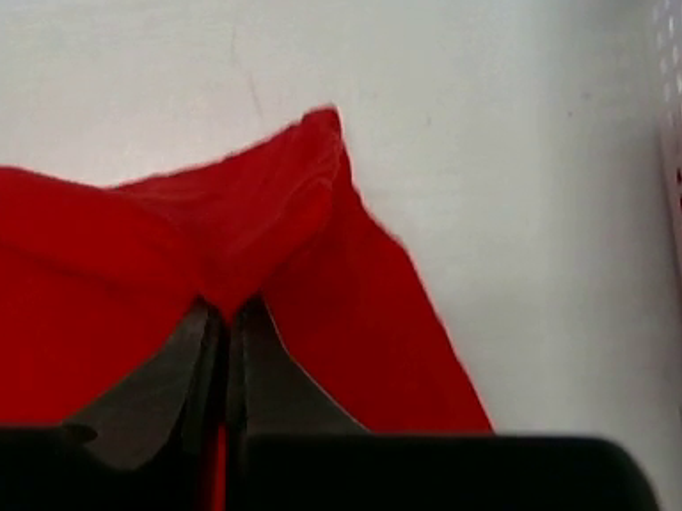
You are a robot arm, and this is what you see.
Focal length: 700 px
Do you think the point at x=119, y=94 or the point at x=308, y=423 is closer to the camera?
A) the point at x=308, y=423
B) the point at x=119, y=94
A

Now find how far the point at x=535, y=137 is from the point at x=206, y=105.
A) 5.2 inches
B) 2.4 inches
A

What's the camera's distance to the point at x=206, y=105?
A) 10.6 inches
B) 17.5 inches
A

